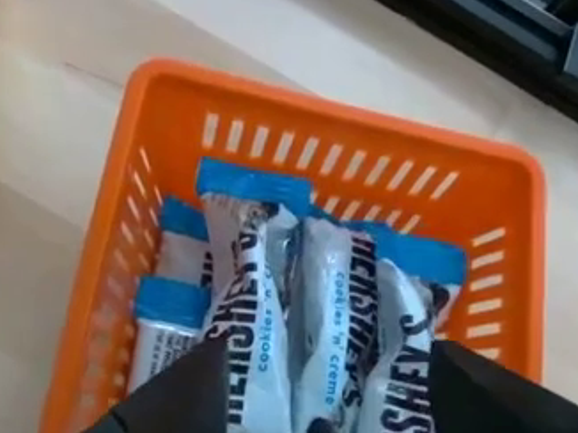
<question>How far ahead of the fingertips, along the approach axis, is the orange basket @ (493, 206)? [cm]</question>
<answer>About 6.9cm.</answer>
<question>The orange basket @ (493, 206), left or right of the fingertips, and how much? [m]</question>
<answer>Right: 0.049m.</answer>
